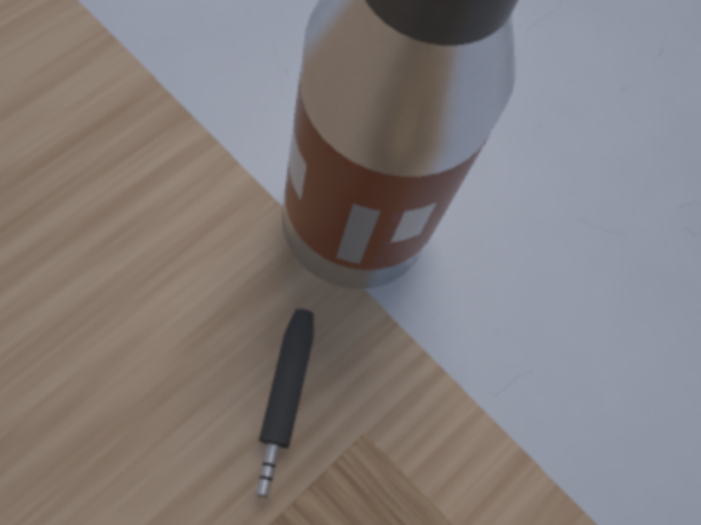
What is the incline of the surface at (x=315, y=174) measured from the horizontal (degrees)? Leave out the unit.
90
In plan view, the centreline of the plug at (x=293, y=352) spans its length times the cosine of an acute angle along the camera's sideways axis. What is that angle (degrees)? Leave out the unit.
79
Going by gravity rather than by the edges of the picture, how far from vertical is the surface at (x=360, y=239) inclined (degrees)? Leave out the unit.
0
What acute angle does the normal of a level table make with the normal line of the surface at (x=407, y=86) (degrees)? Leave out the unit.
68
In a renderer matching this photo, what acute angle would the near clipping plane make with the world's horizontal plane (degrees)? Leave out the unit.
24
